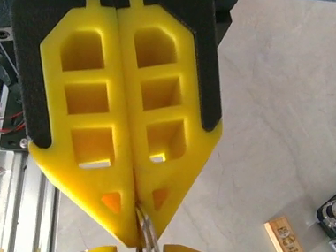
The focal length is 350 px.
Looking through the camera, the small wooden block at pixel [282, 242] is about 18.9 inches away.
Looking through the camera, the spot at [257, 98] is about 23.4 inches away.
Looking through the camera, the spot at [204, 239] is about 18.5 inches away.
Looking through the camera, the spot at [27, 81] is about 3.2 inches away.
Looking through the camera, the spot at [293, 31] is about 26.8 inches away.
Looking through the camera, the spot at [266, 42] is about 25.7 inches away.
